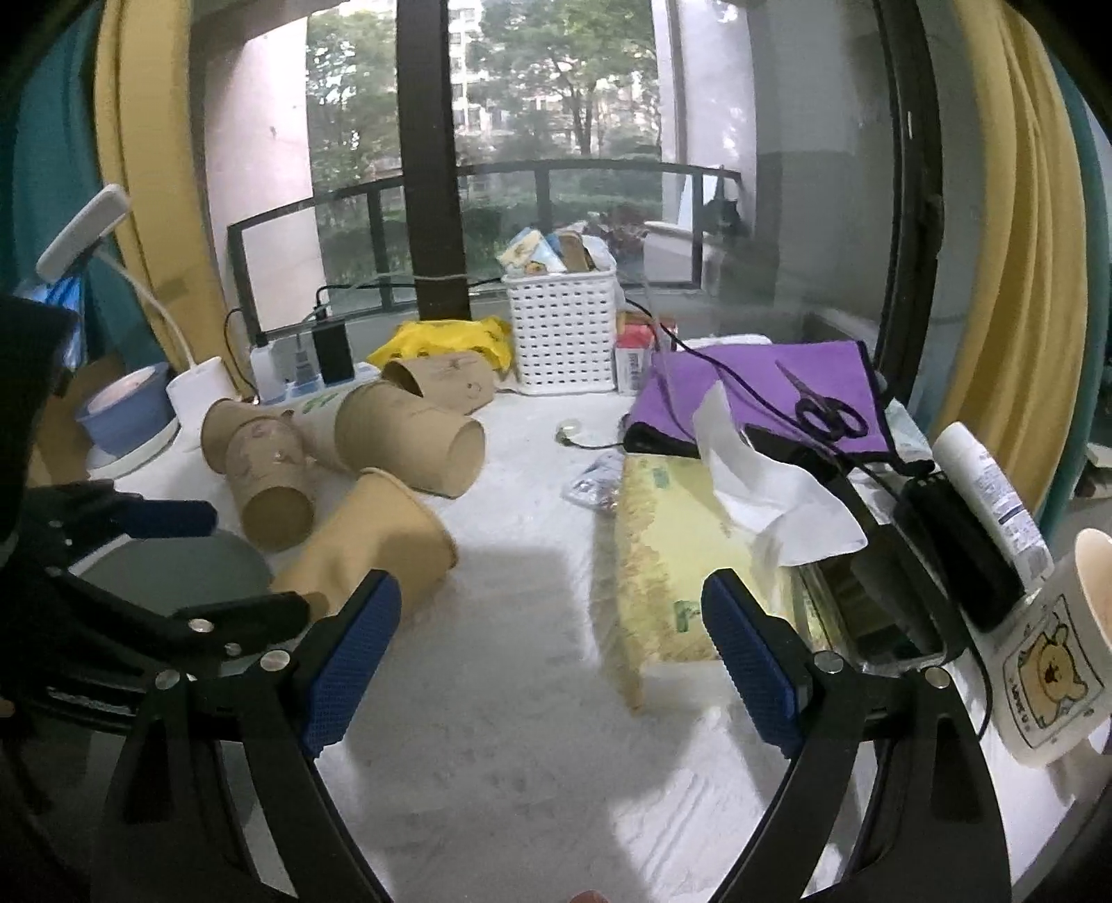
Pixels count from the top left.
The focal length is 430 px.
Measured from the camera, the yellow tissue pack at (430, 337) is 0.40 m away.
The white basket at (561, 315) is roughly 0.09 m across.
Between the brown paper cup at (268, 474) and the white basket at (561, 315), the object deeper in the scene is the white basket.
